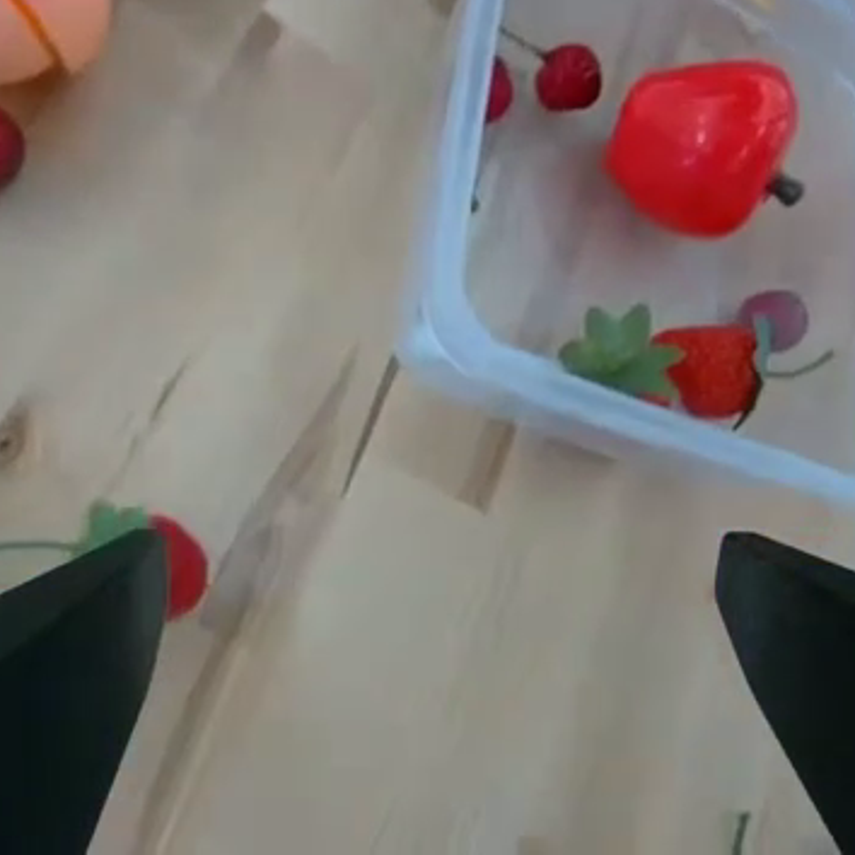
Guess how far the strawberry at [696, 368] is from the lens. About 25.6 centimeters.
Quick check: width of the red fruit at [704, 143]? About 5.7 centimeters.
Depth to the red fruit at [704, 143], please. About 24.7 centimeters.
